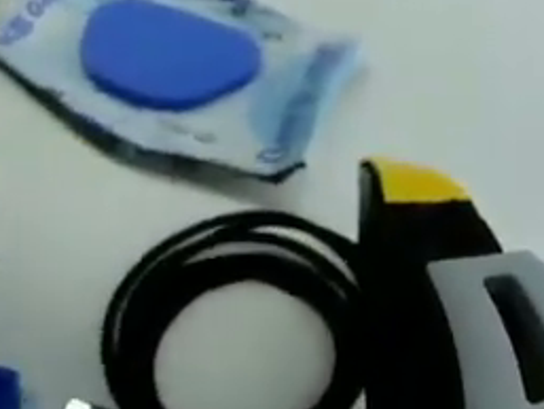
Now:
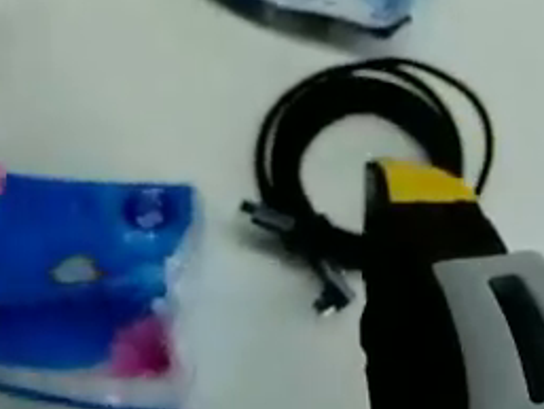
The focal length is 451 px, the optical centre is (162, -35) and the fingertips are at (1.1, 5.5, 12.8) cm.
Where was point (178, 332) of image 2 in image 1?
out of view
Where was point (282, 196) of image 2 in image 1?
[129, 390]
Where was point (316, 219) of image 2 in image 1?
out of view
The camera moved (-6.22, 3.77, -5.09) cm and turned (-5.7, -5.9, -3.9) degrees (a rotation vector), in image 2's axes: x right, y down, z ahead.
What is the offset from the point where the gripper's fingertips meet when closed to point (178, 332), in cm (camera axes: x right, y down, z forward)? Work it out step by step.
Same point in image 1: out of view, so can't triangulate
Depth ≈ 13.5 cm
Right of the camera ≈ 0.6 cm
Down from the camera ≈ 14.6 cm
Offset = (right, down, depth) - fingertips = (0.6, 14.6, 13.5) - (1.1, 5.5, 12.8) = (-0.5, 9.1, 0.7) cm
Between the fingers? no
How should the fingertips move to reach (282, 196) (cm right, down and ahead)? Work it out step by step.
Same point in image 1: (129, 390)
Lens distortion: too large to triangulate
Depth ≈ 17.1 cm
Right of the camera ≈ 5.2 cm
Down from the camera ≈ 9.9 cm
Offset = (right, down, depth) - fingertips = (5.2, 9.9, 17.1) - (1.1, 5.5, 12.8) = (4.1, 4.4, 4.3) cm
Between the fingers? no
